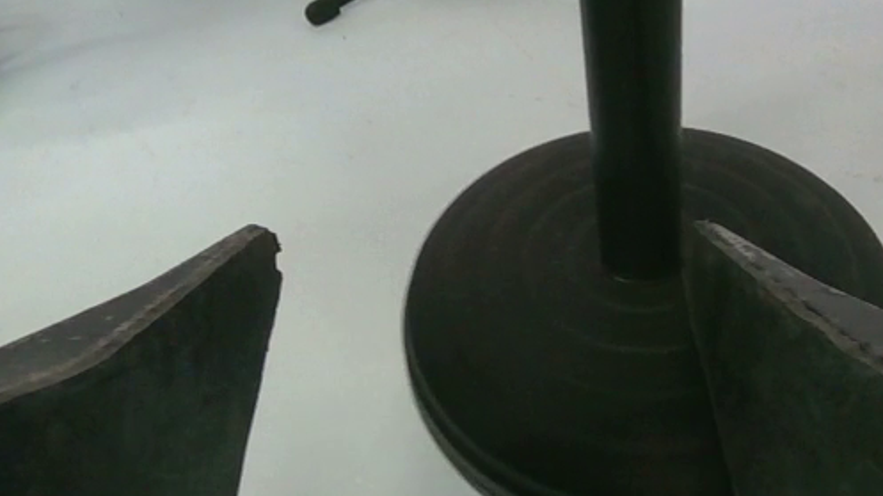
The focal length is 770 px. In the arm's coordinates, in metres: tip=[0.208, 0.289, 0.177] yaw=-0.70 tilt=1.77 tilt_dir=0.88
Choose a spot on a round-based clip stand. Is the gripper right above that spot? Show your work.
Round-based clip stand: at (556, 379)
Spot straight below the gripper: (476, 341)
Error right in the picture ≈ 0.017 m
Error up in the picture ≈ -0.012 m
Picture right, in the arm's axes = (cos(yaw), sin(yaw)) = (cos(-0.70), sin(-0.70)) = (0.765, -0.644)
Picture up, in the arm's axes = (-sin(yaw), cos(yaw)) = (0.644, 0.765)
Move = error right · picture right + error up · picture up = 0.017 · (0.765, -0.644) + (-0.012) · (0.644, 0.765) = (0.005, -0.020) m
New position = tip + move = (0.208, 0.289) + (0.005, -0.020) = (0.213, 0.269) m
Length of the move = √(0.005² + (-0.020)²) = 0.021 m
Lined up (within 0.02 m)? 0.021 ≥ 0.02, so no
